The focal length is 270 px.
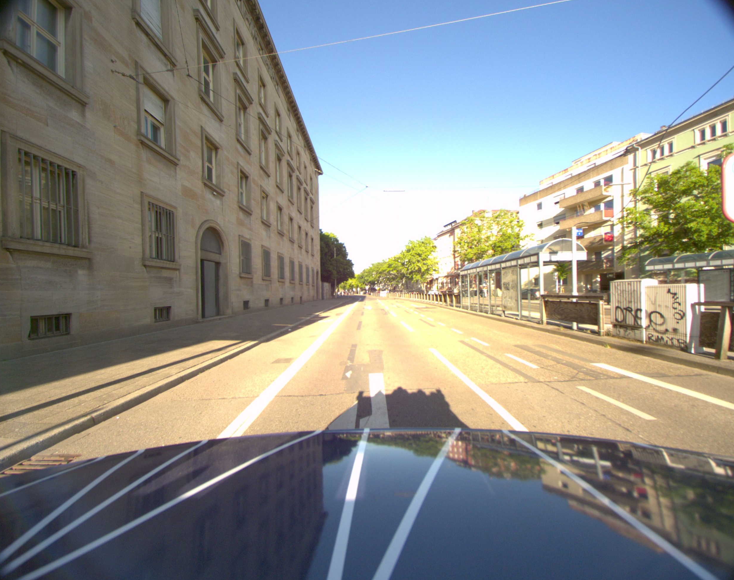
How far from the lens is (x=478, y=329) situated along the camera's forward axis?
33.4 feet

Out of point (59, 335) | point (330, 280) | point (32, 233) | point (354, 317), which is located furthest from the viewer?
point (330, 280)

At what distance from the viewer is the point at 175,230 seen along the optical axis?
1046cm

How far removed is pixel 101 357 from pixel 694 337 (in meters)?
12.7

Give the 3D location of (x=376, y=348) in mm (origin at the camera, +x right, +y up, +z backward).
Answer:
(289, -1691, -7768)

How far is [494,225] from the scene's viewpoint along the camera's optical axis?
4485 cm

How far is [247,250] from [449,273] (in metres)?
55.5

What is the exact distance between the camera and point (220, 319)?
1306cm

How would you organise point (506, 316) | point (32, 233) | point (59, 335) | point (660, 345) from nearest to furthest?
point (660, 345) < point (32, 233) < point (59, 335) < point (506, 316)

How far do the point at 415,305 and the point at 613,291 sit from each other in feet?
63.6

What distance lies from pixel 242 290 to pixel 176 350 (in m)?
8.98

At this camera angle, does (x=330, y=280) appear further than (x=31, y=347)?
Yes

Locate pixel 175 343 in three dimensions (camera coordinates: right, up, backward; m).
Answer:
(-5.88, -1.64, -8.26)

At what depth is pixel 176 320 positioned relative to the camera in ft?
34.0

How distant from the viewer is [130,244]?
849 centimetres

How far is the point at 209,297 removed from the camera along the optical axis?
13.0 m

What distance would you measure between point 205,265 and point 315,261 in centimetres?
2499

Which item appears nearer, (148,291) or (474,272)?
(148,291)

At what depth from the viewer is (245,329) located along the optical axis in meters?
11.3

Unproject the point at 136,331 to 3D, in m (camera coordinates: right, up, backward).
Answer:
(-7.34, -1.33, -8.57)

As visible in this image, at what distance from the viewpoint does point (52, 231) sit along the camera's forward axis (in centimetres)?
666

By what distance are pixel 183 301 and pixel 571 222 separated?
40.8 meters

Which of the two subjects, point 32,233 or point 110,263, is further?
point 110,263
